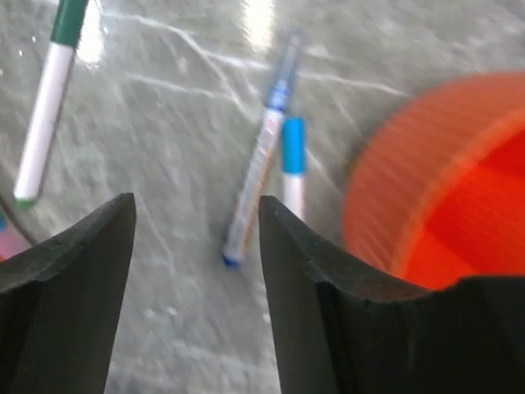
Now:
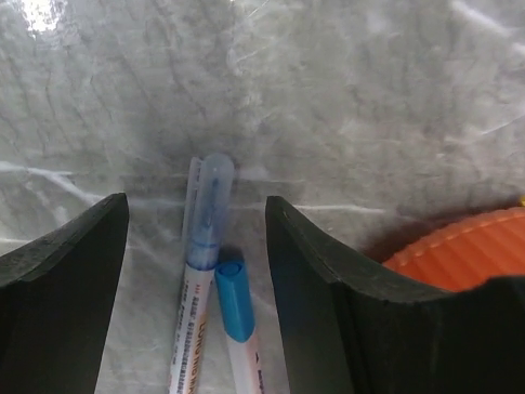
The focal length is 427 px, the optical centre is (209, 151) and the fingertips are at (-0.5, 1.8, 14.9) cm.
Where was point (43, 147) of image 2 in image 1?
[181, 13]
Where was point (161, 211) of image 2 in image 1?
[250, 70]
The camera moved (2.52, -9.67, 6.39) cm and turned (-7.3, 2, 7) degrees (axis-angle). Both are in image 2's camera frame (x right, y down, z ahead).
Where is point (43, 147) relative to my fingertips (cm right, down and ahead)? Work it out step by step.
Match in image 1: (181, 13)
Lens distortion: small
Corrected for the turn = (181, 13) rotated by (7.3, -2, -7) degrees = (143, -45)
Parallax in y = -45 − 147 = -192 px
Pixels from centre = -45 − 151 = -196 px
Depth = (focal length × move down − pixels from centre × move ahead) ÷ parallax = (427 × (-9.67) − (-196) × 6.39) ÷ (-192) = (-4129.09 − (-1252.44)) ÷ (-192) = -2876.65 ÷ (-192) = 15.0 cm
Right of the camera = (x − centre x) × depth ÷ focal length = (43 − 209) × 15.0 ÷ 427 = -5.8 cm
Down from the camera = (y − centre y) × depth ÷ focal length = (147 − 151) × 15.0 ÷ 427 = -0.1 cm
Offset = (right, down, depth) − fingertips = (-5.8, -0.1, 15.0) − (-0.5, 1.8, 14.9) = (-5.3, -1.9, 0.1) cm
Between the fingers? no
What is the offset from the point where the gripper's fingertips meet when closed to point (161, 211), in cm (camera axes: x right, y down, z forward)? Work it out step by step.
Match in image 1: (250, 70)
Lens distortion: small
Corrected for the turn = (250, 70) rotated by (7.3, -2, -7) degrees = (222, 9)
Parallax in y = 9 − 211 = -202 px
Pixels from centre = 9 − 151 = -142 px
Depth = (focal length × move down − pixels from centre × move ahead) ÷ parallax = (427 × (-9.67) − (-142) × 6.39) ÷ (-202) = (-4129.09 − (-907.38)) ÷ (-202) = -3221.71 ÷ (-202) = 15.9 cm
Right of the camera = (x − centre x) × depth ÷ focal length = (161 − 209) × 15.9 ÷ 427 = -1.8 cm
Down from the camera = (y − centre y) × depth ÷ focal length = (211 − 151) × 15.9 ÷ 427 = 2.2 cm
Offset = (right, down, depth) − fingertips = (-1.8, 2.2, 15.9) − (-0.5, 1.8, 14.9) = (-1.3, 0.4, 1.0) cm
Between the fingers? yes
